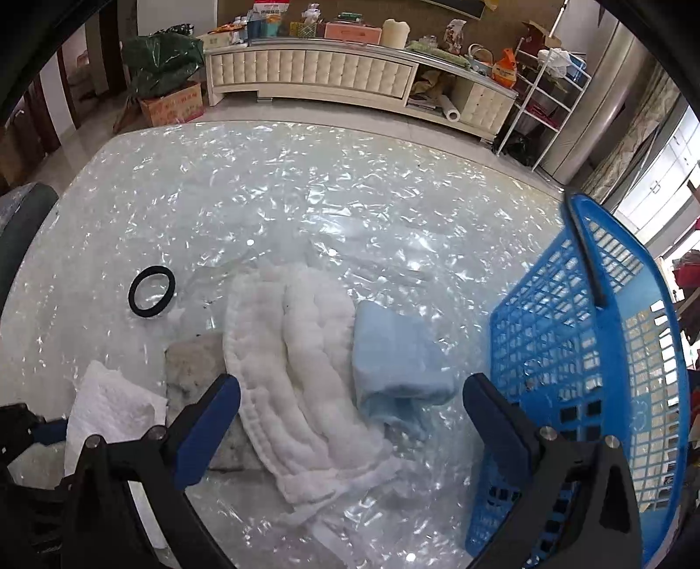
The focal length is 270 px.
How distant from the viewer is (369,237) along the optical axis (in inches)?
9.14

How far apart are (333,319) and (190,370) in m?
0.102

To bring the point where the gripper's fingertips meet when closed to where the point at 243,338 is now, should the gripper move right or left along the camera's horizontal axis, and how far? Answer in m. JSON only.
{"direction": "left", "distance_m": 0.066}

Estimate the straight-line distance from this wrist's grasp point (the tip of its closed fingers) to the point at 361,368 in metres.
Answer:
0.017

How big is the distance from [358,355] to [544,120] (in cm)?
169.6

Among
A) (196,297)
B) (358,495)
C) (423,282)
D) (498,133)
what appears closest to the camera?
(358,495)

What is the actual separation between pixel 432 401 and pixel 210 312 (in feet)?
0.538

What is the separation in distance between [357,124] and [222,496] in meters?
1.372

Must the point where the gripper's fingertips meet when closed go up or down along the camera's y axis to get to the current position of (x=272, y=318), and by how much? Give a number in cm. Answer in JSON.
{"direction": "up", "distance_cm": 2.4}

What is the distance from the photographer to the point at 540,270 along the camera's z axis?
14.4 cm

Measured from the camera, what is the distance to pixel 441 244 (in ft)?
0.797

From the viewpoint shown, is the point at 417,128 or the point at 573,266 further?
the point at 417,128

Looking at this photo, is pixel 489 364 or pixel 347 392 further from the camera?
pixel 489 364

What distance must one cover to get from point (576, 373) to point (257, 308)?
0.181 meters

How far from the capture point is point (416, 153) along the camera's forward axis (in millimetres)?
315

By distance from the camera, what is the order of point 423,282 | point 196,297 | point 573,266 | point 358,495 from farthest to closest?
point 423,282 > point 196,297 > point 358,495 > point 573,266

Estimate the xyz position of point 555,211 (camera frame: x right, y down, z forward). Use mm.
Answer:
(330, -141, 328)

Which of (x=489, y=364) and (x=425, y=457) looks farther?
(x=489, y=364)

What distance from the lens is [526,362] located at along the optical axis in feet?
0.452

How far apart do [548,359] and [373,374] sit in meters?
0.100

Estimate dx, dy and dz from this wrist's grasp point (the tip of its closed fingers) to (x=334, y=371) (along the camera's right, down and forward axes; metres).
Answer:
(-0.011, 0.006, 0.023)

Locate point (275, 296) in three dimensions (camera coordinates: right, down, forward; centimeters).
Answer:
(-5.0, -0.1, 16.9)

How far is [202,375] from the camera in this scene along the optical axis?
0.148m

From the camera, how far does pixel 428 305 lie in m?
0.209

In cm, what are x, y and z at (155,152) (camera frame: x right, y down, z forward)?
(-27.4, -20.3, 25.8)

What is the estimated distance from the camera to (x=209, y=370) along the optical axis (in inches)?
5.91

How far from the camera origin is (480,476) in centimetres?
14.8
